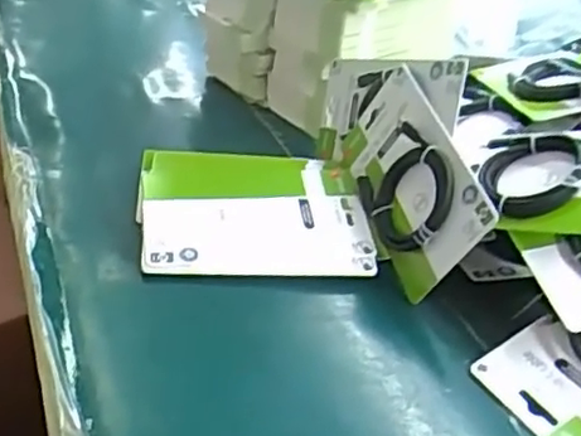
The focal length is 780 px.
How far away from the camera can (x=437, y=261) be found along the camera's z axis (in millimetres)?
585

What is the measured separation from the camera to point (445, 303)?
23.72 inches

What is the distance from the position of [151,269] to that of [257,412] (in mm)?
159

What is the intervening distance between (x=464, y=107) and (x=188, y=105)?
0.317 metres

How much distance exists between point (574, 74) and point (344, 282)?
283 millimetres

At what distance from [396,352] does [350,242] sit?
0.108 meters

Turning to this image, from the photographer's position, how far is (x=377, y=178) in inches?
26.07

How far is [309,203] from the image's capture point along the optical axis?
649 millimetres

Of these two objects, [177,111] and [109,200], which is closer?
[109,200]

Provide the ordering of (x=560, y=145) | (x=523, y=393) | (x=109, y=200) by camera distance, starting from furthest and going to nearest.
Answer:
(x=109, y=200), (x=560, y=145), (x=523, y=393)

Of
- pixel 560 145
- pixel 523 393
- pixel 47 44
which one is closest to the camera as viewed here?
pixel 523 393

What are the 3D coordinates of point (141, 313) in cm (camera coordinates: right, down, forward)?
(-10.6, 6.8, 55.6)

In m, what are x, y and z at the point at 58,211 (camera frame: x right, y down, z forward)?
(-0.199, -0.006, 0.664)

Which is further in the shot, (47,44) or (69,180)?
(47,44)

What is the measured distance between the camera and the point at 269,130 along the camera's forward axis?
83.8 centimetres

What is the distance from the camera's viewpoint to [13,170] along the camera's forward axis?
2.323 feet

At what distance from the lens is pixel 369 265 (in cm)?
62.2

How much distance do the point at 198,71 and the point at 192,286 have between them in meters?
0.431

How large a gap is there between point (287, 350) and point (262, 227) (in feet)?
0.419

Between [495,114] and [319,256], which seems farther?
[495,114]

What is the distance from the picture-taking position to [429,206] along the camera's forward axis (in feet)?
1.995

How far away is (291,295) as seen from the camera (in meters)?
0.588

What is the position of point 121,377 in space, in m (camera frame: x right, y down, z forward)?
(-0.109, 0.103, 0.502)
